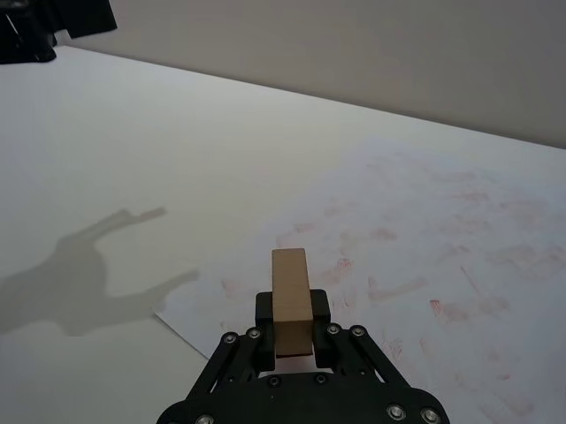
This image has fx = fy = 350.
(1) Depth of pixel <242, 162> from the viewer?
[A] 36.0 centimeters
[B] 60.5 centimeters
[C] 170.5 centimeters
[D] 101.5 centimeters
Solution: [A] 36.0 centimeters
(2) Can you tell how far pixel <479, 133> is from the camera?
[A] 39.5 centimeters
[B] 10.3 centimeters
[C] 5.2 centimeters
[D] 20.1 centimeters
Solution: [A] 39.5 centimeters
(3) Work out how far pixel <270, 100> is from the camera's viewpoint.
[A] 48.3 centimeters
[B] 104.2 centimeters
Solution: [A] 48.3 centimeters
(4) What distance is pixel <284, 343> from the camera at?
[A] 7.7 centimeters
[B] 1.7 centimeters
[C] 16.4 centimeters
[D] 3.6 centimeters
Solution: [C] 16.4 centimeters
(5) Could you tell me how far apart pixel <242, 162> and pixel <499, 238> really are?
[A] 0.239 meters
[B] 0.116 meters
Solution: [A] 0.239 meters
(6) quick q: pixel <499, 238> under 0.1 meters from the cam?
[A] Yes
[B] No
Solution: [B] No
